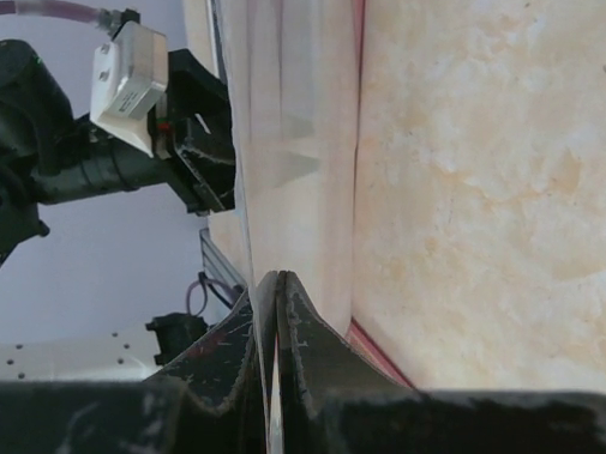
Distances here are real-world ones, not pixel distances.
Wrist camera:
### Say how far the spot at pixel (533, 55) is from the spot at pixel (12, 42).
30cm

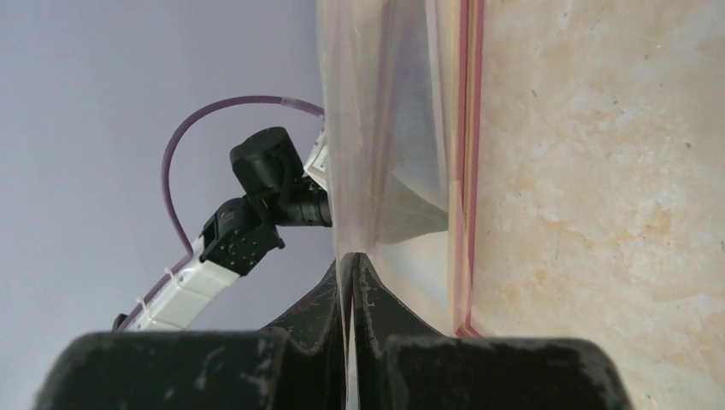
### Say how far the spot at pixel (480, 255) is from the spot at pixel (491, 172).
9cm

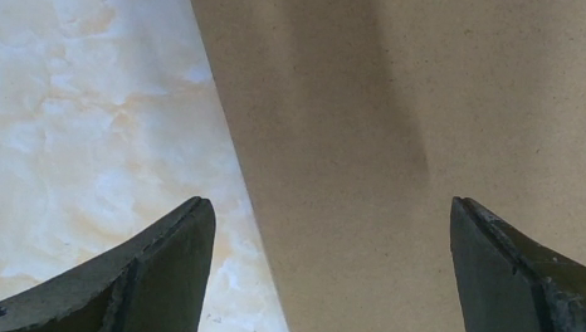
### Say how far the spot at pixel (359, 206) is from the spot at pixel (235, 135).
5cm

